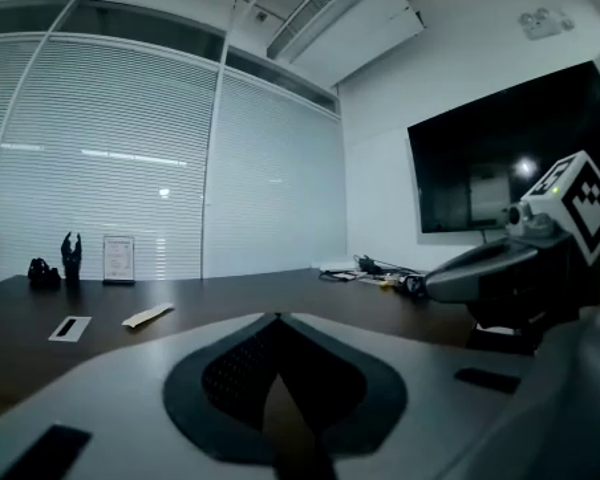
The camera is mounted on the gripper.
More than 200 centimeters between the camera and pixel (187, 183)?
no

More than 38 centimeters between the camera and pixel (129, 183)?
yes

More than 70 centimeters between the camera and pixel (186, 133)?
yes

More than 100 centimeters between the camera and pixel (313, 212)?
yes

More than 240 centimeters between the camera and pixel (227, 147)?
no

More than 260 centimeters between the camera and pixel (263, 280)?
no

